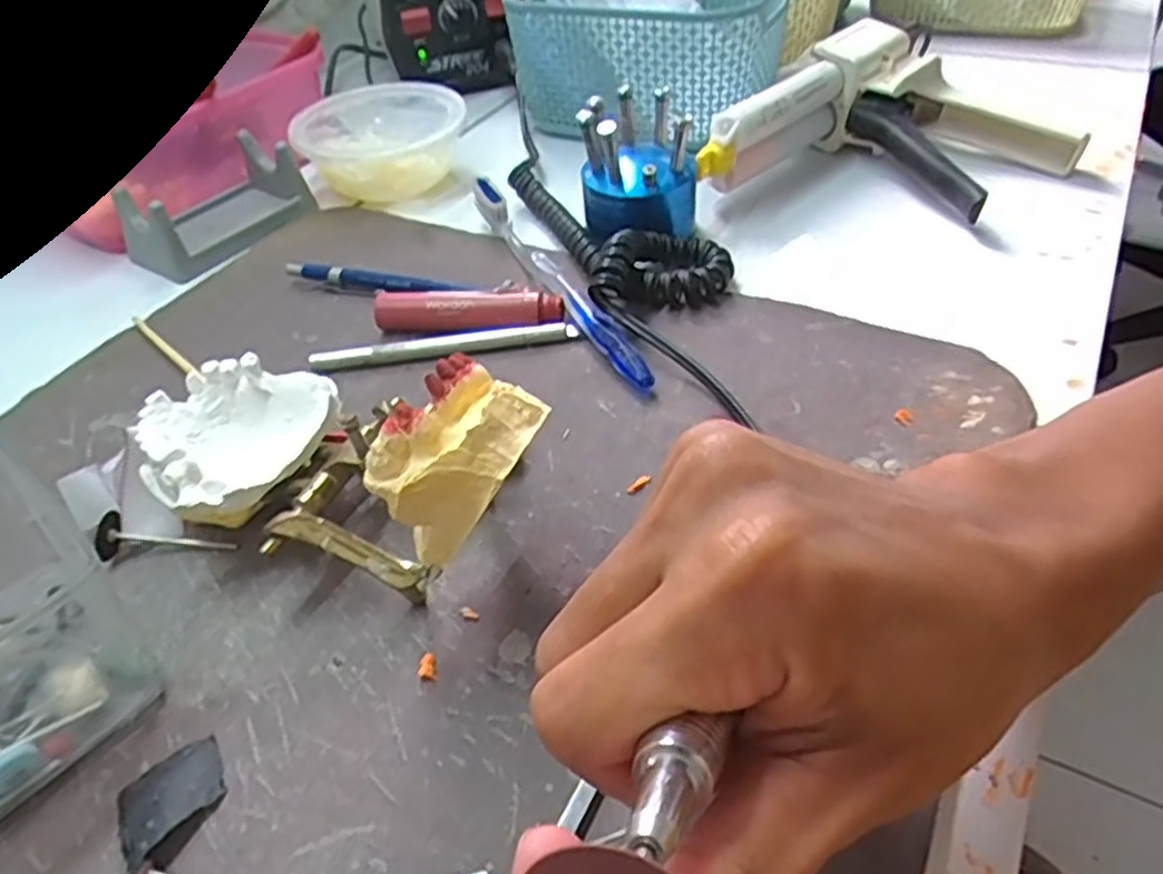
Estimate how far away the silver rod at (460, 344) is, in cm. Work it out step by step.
Opposite edges: (309, 364), (577, 328)
True span across the line of sight: about 12.1 cm
Apparent span = sqrt((577 - 309)^2 + (364 - 328)^2) = 270 px
Focal length: about 800 px
Depth = focal length * true span / apparent span = 800 * 12.1 / 270 = 35.9 cm
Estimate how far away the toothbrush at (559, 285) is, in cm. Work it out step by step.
Opposite edges: (474, 189), (653, 391)
True span across the line of sight: about 13.0 cm
Apparent span = sqrt((653 - 474)^2 + (391 - 189)^2) = 270 px
Depth = focal length * true span / apparent span = 800 * 13.0 / 270 = 38.5 cm
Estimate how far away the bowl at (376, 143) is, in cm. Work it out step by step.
Opposite edges: (287, 128), (463, 127)
True span across the line of sight: about 10.9 cm
Apparent span = sqrt((463 - 287)^2 + (128 - 127)^2) = 176 px
Depth = focal length * true span / apparent span = 800 * 10.9 / 176 = 49.5 cm
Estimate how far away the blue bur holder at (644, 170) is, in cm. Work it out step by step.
Opposite edges: (626, 84), (626, 229)
True span across the line of sight: about 7.4 cm
Apparent span = 229 - 84 = 145 px
Depth = focal length * true span / apparent span = 800 * 7.4 / 145 = 40.8 cm
